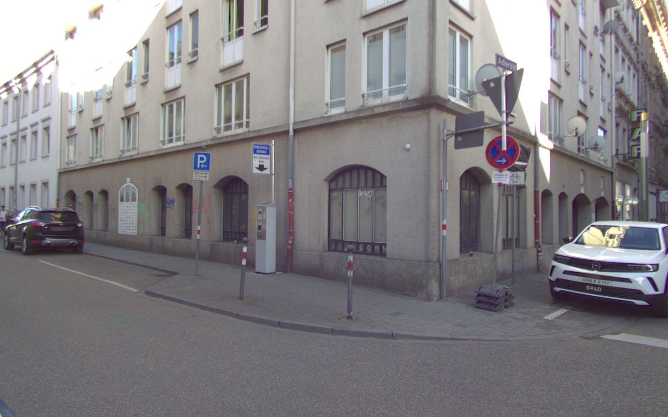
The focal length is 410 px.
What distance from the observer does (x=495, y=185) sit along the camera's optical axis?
964 cm

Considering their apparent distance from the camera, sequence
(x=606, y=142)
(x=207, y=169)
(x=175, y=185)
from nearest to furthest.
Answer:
(x=207, y=169)
(x=175, y=185)
(x=606, y=142)

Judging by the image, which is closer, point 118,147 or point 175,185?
point 175,185

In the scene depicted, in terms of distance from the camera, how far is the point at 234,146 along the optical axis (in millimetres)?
11560

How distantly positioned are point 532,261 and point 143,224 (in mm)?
12930

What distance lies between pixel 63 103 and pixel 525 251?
2299 cm

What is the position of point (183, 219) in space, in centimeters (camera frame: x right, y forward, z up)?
(-514, 1397, -36)

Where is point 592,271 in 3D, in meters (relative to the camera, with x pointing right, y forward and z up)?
(4.32, 7.09, -1.02)

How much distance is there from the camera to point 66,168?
21003mm

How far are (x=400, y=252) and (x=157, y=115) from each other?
427 inches

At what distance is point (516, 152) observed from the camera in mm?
7025

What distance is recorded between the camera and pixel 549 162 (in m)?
12.6

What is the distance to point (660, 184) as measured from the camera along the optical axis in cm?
3255

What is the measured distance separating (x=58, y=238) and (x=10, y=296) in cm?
809

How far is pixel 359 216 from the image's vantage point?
29.2 feet

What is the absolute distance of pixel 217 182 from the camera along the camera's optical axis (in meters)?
12.1

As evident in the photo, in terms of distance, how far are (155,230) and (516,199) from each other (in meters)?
12.0

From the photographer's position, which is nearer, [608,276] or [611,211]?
[608,276]

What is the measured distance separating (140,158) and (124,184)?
196 cm

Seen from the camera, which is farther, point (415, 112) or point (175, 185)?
point (175, 185)

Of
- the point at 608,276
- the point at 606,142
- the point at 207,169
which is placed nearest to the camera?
the point at 608,276

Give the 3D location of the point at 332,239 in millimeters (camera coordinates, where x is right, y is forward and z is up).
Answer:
(-30, 9374, -685)

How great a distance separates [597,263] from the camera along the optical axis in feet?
23.2
